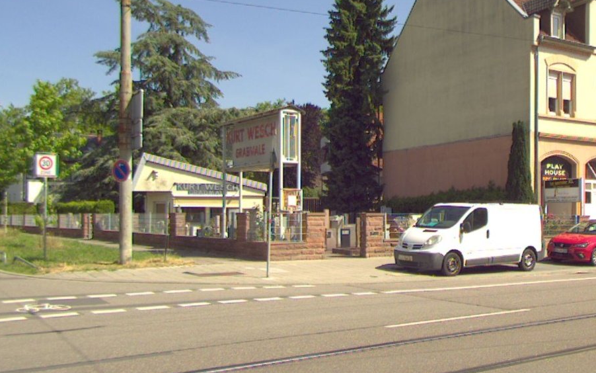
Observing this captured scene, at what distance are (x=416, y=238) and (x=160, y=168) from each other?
2059 centimetres

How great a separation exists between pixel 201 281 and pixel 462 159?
22.5 metres

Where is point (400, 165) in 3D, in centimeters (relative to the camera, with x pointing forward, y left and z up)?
(3847, -618, 118)

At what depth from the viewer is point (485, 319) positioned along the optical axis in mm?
8728

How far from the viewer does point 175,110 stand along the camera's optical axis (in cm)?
7110

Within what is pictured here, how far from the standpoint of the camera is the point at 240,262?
17949 millimetres

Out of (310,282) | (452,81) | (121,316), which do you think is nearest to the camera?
(121,316)

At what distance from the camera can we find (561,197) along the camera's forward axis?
31679mm

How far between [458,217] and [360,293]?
689 cm

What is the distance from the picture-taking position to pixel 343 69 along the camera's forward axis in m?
39.9

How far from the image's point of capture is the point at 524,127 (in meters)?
29.6

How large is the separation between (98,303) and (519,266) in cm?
1232

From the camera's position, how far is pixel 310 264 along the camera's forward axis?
708 inches

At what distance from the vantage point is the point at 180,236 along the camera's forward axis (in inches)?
994

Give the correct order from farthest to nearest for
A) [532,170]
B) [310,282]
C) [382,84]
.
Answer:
[382,84], [532,170], [310,282]

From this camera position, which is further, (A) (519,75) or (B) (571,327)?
(A) (519,75)

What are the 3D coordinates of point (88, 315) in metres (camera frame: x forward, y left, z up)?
(9.44, 2.91, -1.74)

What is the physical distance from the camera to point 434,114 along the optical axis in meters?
35.7

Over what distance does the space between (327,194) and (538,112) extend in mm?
14871

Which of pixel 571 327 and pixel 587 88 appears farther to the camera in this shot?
pixel 587 88

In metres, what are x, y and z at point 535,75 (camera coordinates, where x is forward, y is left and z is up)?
(29.94, -11.27, 5.09)

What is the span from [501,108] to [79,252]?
2036cm

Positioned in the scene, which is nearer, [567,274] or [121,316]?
[121,316]
